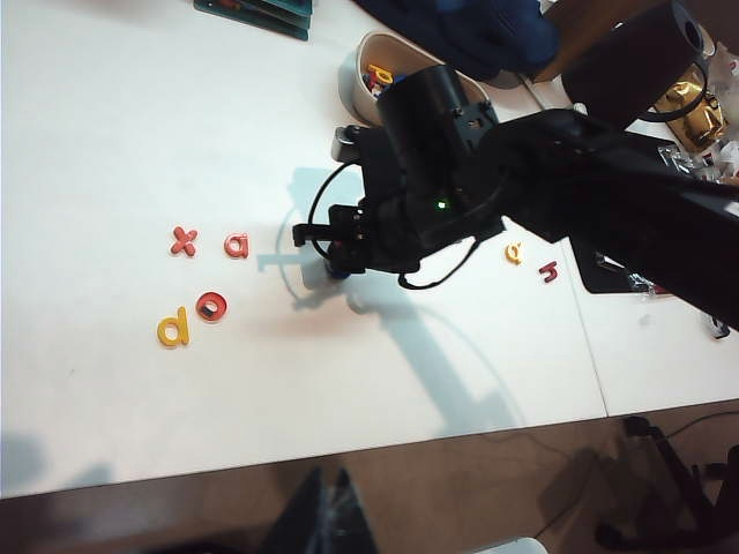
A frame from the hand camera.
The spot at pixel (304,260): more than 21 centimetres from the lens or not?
yes

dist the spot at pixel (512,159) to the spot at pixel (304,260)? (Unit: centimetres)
approx. 27.5 centimetres

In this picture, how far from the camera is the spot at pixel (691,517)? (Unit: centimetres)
approx. 170.2 centimetres

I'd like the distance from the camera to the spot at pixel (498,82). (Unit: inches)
approx. 30.6 inches

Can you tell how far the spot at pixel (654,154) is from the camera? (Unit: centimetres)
approx. 91.7 centimetres

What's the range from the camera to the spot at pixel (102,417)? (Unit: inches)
approx. 15.5 inches

